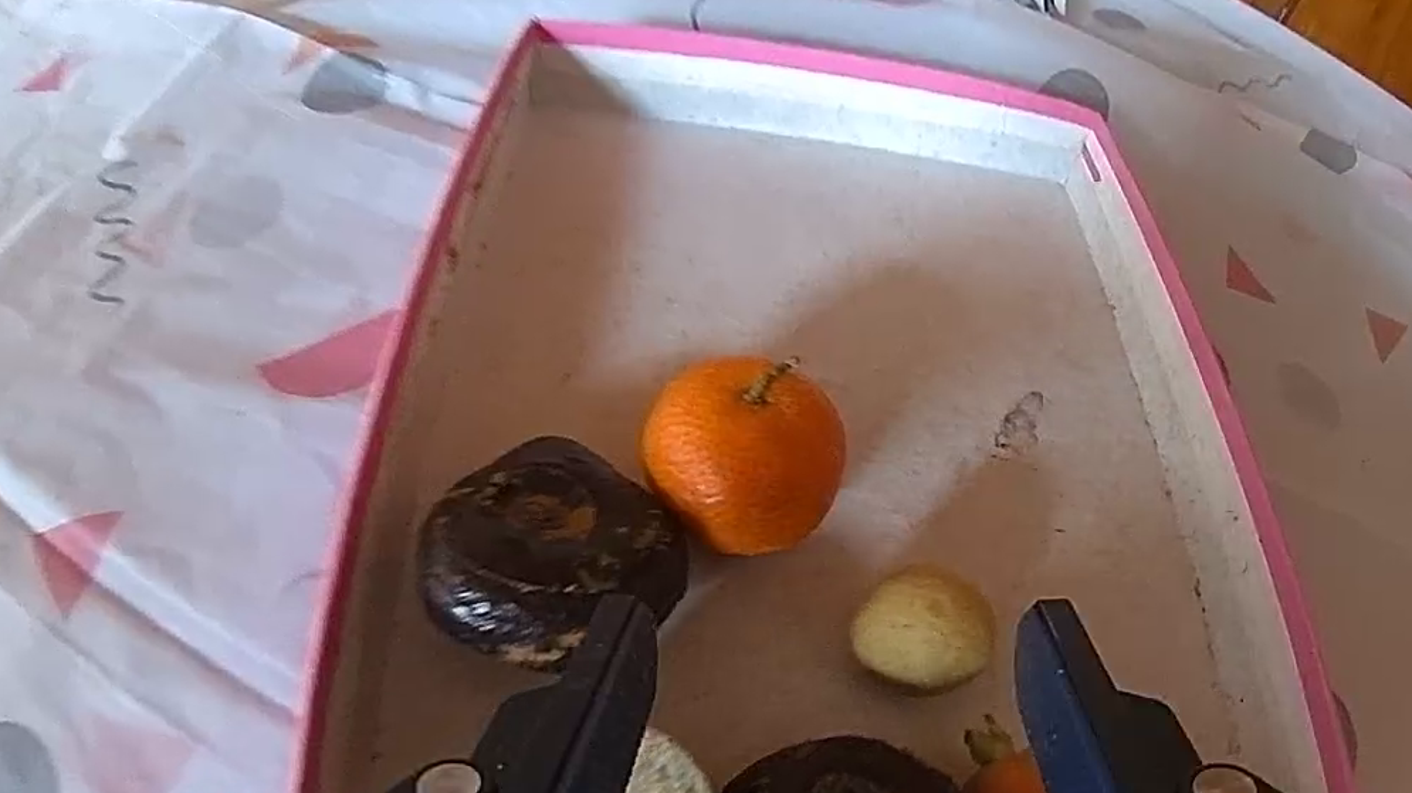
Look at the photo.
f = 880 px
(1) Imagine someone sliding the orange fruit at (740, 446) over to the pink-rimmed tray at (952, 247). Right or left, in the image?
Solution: right
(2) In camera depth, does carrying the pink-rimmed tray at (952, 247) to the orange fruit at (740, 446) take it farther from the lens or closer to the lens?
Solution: closer
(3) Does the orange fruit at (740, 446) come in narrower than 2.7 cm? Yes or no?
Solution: no
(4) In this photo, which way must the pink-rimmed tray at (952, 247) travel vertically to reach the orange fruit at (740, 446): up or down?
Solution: down
